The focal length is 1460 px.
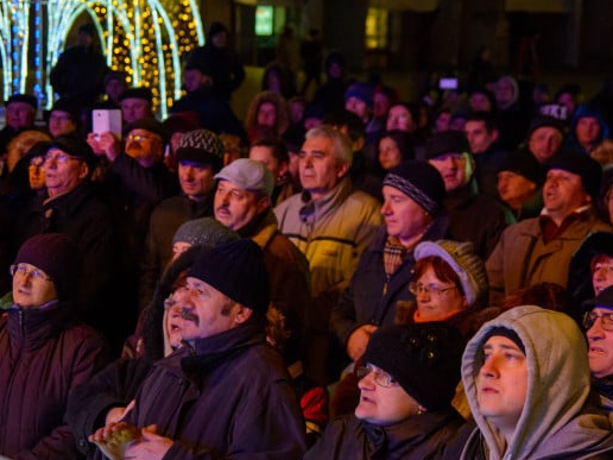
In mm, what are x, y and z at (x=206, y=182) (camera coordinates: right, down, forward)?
(-532, -252, 7712)

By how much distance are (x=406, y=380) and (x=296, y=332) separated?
1.89 meters

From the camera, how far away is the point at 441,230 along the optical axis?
6552 millimetres

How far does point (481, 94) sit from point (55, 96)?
4.45m

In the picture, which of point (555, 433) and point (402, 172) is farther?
point (402, 172)

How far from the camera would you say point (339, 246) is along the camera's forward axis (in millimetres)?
7501

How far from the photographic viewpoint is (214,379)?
4.70 meters

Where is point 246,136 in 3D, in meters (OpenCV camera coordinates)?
(-0.53, -0.84, 12.96)

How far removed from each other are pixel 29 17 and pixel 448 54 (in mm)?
21592

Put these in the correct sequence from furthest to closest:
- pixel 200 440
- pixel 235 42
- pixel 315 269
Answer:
pixel 235 42
pixel 315 269
pixel 200 440

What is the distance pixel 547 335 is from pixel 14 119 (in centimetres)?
908

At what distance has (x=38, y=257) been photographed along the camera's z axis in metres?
5.37

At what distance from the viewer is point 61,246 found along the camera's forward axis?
5.44m

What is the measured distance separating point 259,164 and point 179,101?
23.2 feet

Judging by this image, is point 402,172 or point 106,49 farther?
point 106,49

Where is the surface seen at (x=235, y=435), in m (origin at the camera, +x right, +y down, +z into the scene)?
(-0.22, 0.64, 4.57)

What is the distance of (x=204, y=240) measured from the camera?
5.82 meters

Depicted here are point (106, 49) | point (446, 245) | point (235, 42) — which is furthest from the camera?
point (235, 42)

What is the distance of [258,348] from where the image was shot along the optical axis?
15.5ft

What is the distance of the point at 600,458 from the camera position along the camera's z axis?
3.60 meters

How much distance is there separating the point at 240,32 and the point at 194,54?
631 inches

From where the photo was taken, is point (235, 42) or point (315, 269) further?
point (235, 42)

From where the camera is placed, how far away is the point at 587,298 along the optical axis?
5.91m
